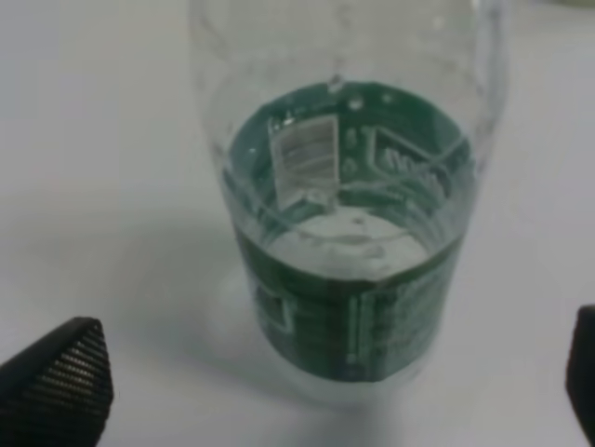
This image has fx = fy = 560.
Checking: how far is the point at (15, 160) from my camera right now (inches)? 8.1 inches
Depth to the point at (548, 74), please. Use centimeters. 24.0 centimeters
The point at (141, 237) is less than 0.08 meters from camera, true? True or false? false
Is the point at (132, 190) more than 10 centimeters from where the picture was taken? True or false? true
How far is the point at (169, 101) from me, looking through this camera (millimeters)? 235 millimeters
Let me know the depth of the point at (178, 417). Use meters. 0.140 meters
